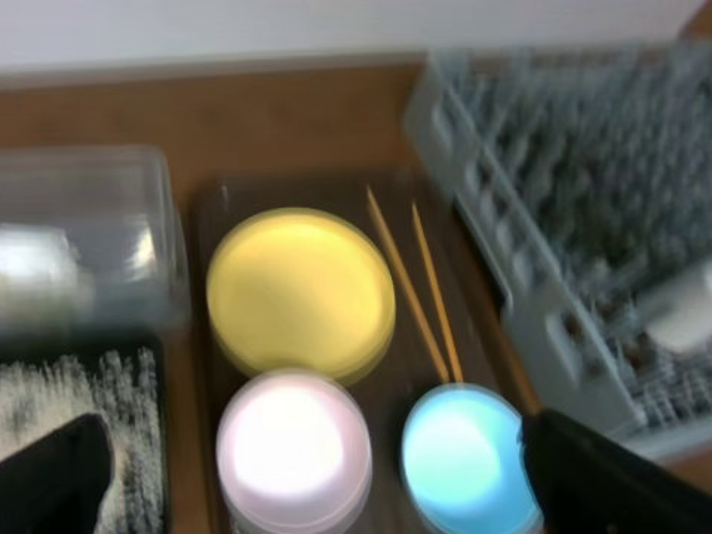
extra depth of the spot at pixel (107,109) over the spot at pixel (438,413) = 12 cm
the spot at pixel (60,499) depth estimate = 8 cm
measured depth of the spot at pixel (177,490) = 37 cm
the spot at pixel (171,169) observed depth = 54 cm
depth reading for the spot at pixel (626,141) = 69 cm
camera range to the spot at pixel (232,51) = 63 cm
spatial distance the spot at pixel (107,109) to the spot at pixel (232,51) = 18 cm
